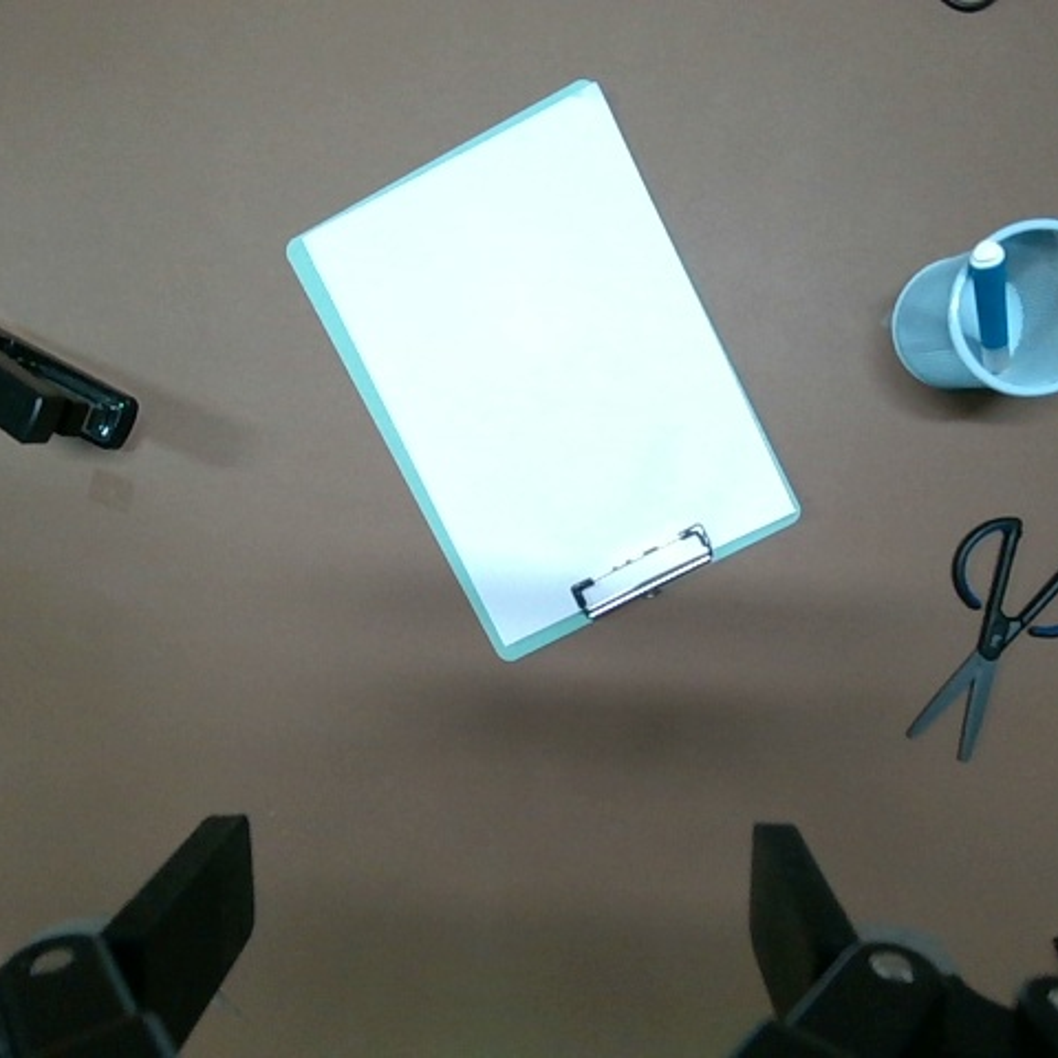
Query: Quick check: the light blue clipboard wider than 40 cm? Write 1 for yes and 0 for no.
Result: 0
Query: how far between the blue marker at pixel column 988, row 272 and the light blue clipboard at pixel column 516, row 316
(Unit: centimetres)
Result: 27.2 cm.
